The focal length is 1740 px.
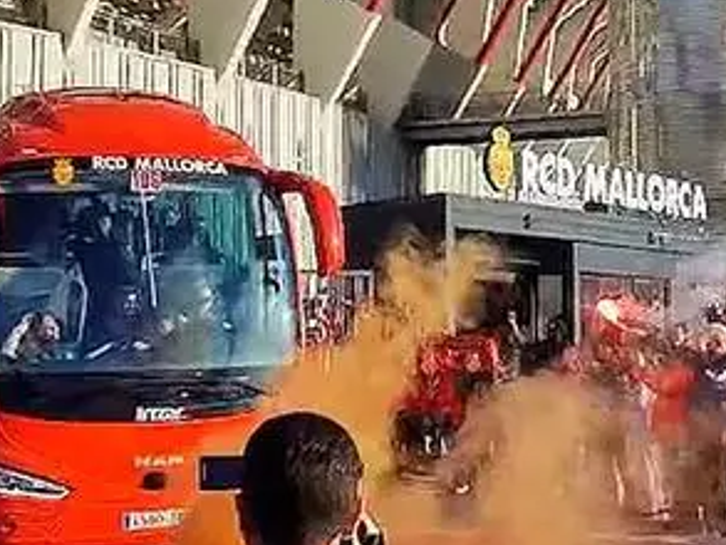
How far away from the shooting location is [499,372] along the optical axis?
9.05 m

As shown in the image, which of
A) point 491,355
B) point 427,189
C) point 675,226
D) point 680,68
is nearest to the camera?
point 680,68

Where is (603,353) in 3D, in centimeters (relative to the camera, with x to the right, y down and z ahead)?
(130, 44, 946)

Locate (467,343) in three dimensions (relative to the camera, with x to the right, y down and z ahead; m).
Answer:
(0.55, 0.37, 9.26)

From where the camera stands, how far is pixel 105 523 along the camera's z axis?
7.35m

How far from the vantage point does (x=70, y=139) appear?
728 centimetres

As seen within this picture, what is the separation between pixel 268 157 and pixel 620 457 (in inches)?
197

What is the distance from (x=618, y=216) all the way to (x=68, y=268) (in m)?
5.98

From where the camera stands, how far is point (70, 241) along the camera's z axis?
7.13 m

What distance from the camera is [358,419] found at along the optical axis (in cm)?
703

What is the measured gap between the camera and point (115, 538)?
7.28 meters

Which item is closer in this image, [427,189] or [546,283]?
[546,283]

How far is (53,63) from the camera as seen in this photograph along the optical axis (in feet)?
36.1

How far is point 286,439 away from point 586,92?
1173 cm

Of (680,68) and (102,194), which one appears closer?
(680,68)

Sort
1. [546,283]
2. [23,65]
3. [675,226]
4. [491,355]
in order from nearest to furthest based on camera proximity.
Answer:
[675,226] < [491,355] < [23,65] < [546,283]

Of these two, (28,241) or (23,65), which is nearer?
(28,241)

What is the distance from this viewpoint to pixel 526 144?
19.9 meters

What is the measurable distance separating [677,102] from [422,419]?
250cm

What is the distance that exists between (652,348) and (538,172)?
9.12 metres

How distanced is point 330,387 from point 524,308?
5542mm

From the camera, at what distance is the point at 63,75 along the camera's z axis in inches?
420

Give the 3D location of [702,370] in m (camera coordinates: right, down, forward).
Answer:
(1.61, 0.46, 8.29)
